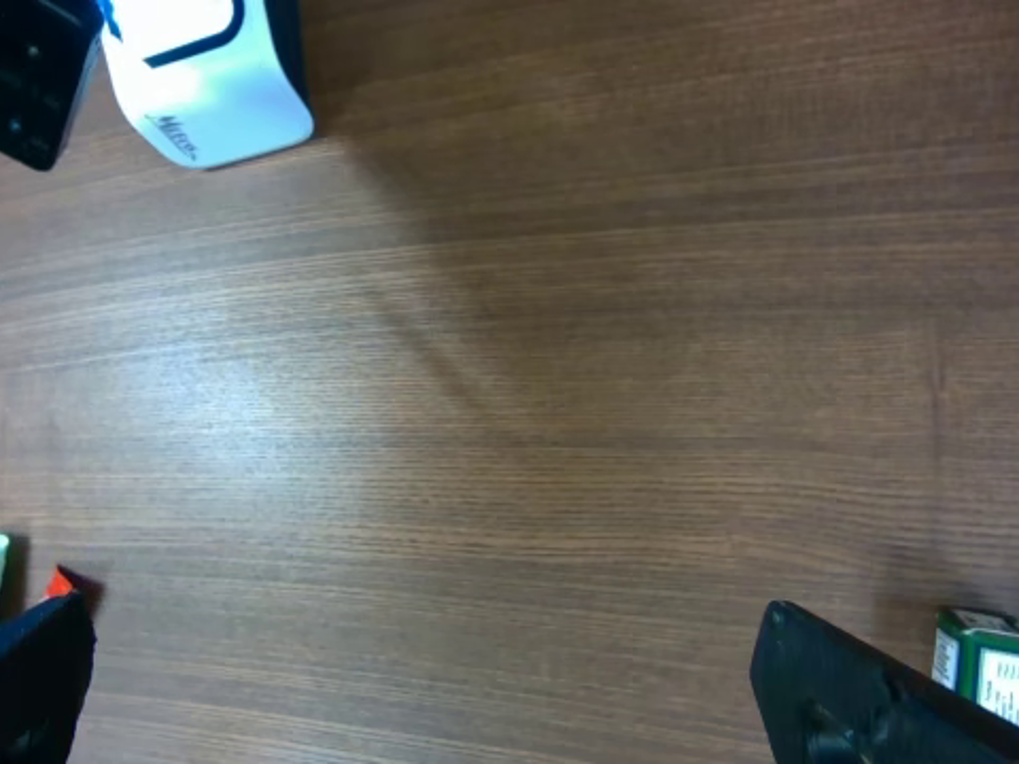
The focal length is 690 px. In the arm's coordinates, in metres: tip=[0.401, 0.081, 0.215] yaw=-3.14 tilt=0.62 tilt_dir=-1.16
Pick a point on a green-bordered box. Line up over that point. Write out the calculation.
Green-bordered box: at (996, 665)
Going straight down, the gripper lands at: (561, 525)
Error right in the picture ≈ 0.145 m
Error up in the picture ≈ -0.040 m
Picture right, in the arm's axes = (cos(yaw), sin(yaw)) = (cos(-3.14), sin(-3.14)) = (-1.000, -0.002)
Picture up, in the arm's axes = (-sin(yaw), cos(yaw)) = (0.002, -1.000)
Move = error right × picture right + error up × picture up = 0.145 × (-1.000, -0.002) + (-0.040) × (0.002, -1.000) = (-0.145, 0.040) m
Goal = tip + move = (0.401, 0.081) + (-0.145, 0.040) = (0.256, 0.121) m
Distance to move = √((-0.145)² + 0.040²) = 0.150 m
Lined up to begin with (within 0.02 m)? 0.150 ≥ 0.02, so no
